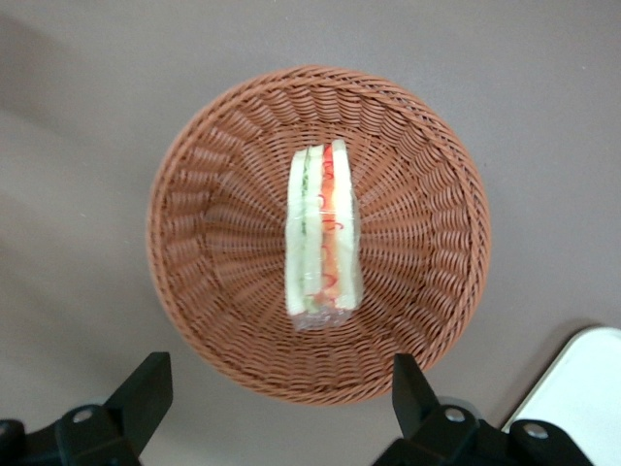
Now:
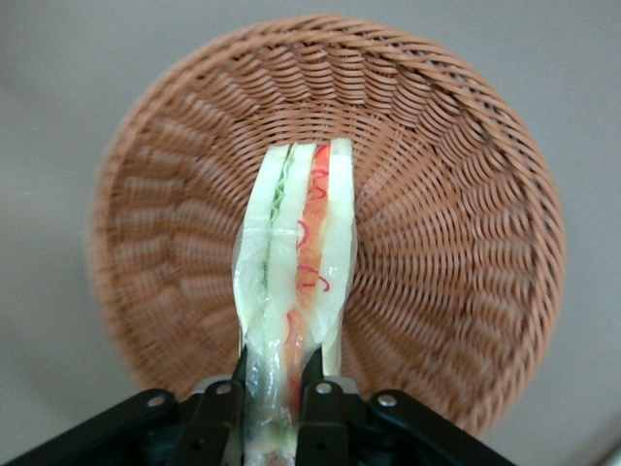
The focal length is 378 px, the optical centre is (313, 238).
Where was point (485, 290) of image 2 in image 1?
[443, 248]
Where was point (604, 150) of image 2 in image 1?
[515, 138]
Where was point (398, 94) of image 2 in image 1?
[363, 114]
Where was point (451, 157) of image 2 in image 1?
[407, 154]
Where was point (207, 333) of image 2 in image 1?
[236, 308]
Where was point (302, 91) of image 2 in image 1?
[293, 117]
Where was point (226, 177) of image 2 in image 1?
[242, 185]
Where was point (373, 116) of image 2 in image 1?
[347, 129]
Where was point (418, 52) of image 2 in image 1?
[374, 86]
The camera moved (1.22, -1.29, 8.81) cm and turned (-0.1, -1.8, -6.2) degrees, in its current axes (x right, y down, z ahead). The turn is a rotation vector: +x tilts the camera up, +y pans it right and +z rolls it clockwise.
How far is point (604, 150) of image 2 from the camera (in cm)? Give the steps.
In image 1: (515, 138)
Lens distortion: small
Without the rotation = (515, 138) rotated by (0.1, 1.8, 6.2) degrees = (541, 159)
Disparity in x = 541 - 604 = -63 px
Pixels from centre = 541 - 313 = 228 px
Depth = (focal length × move right - pixels from centre × move ahead) / disparity = (378 × 1.22 - 228 × 8.81) / (-63) = (461.16 - 2008.68) / (-63) = -1547.52 / (-63) = 24.6 cm
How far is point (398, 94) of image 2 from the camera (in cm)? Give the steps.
In image 1: (363, 114)
Lens distortion: small
Without the rotation = (363, 114) rotated by (0.1, 1.8, 6.2) degrees = (388, 119)
Disparity in y = 119 - 94 = 25 px
Pixels from centre = 119 - 238 = -119 px
Depth = (focal length × move down - pixels from centre × move ahead) / disparity = (378 × (-1.29) - (-119) × 8.81) / 25 = (-487.62 - (-1048.39)) / 25 = 560.77 / 25 = 22.4 cm
